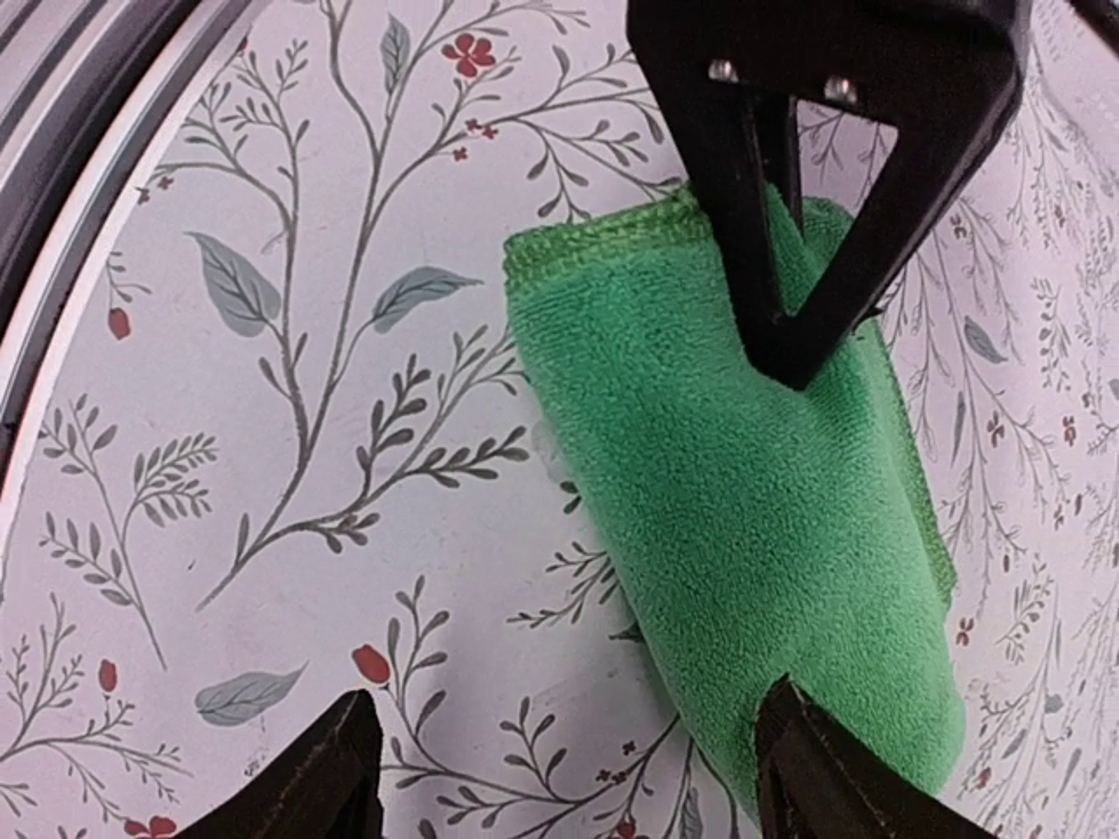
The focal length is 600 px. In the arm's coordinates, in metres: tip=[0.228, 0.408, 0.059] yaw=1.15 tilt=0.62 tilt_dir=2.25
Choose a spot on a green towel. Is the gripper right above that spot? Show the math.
Green towel: pixel (763, 516)
Going straight down, the gripper lands at: (509, 649)
Offset right in the image: about 0.040 m
Offset up in the image: about 0.033 m
Image right, in the arm's axes = (cos(yaw), sin(yaw)) = (cos(1.15), sin(1.15)) = (0.408, 0.913)
Image up, in the arm's axes = (-sin(yaw), cos(yaw)) = (-0.913, 0.408)
Move = offset right * image right + offset up * image up = 0.040 * (0.408, 0.913) + 0.033 * (-0.913, 0.408) = (-0.014, 0.050) m
Target = tip + move = (0.228, 0.408) + (-0.014, 0.050) = (0.214, 0.458) m
Distance to move = sqrt((-0.014)^2 + 0.050^2) = 0.052 m
Lined up (within 0.02 m)? 0.052 >= 0.02, so no
